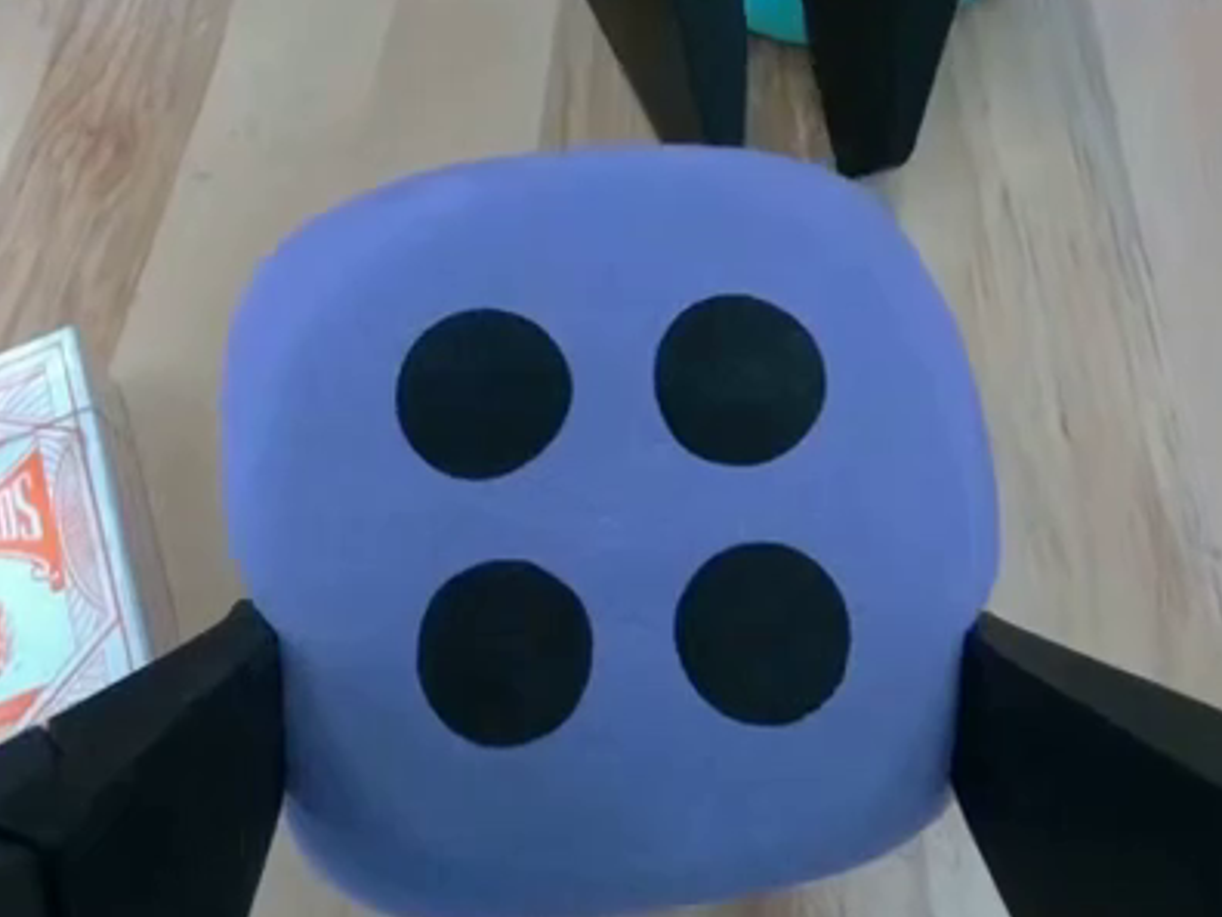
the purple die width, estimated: 74 millimetres
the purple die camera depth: 97 millimetres
